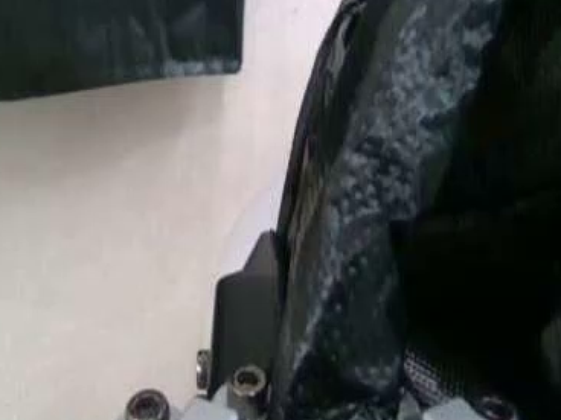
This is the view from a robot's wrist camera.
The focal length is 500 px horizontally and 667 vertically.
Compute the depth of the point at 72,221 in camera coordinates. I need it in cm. 43.8 cm.
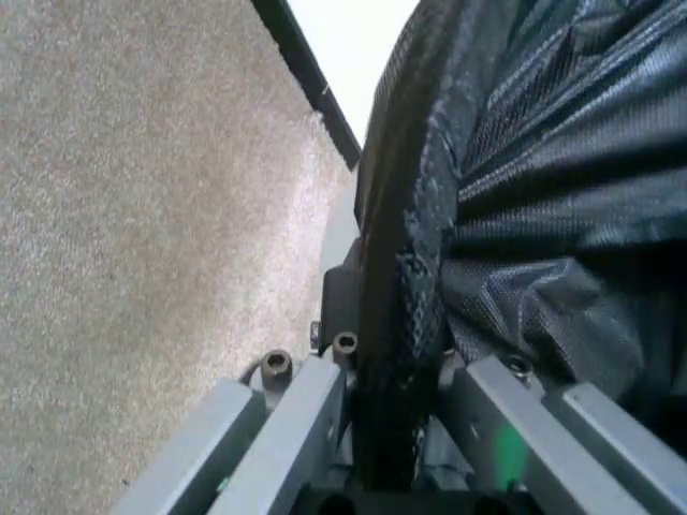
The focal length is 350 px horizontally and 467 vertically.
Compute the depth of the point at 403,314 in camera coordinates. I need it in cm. 8.3 cm.
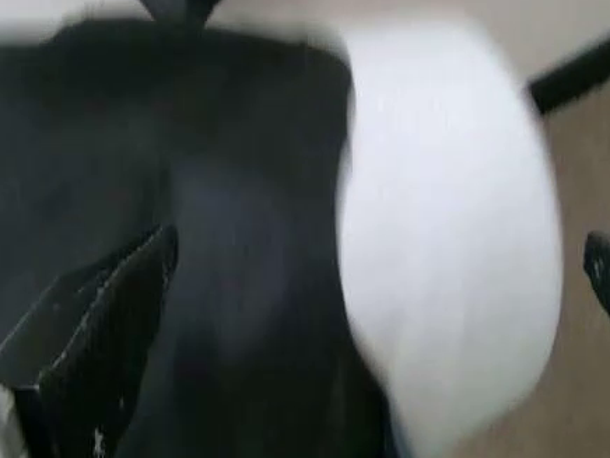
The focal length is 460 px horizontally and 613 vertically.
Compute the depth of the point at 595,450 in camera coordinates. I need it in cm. 44.1 cm.
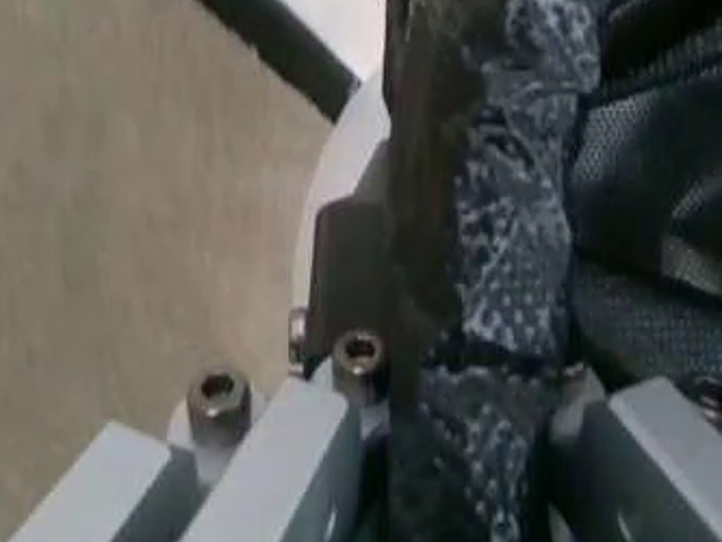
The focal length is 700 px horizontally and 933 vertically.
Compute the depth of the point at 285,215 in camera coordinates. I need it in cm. 63.1 cm.
